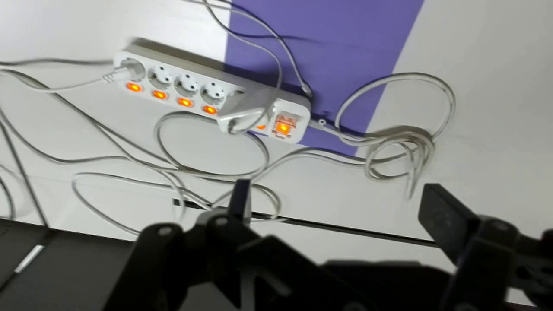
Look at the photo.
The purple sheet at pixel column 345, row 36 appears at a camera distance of 18.2 in.
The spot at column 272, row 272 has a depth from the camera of 3.3 in.
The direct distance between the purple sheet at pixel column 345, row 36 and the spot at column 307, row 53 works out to 2.3 in.
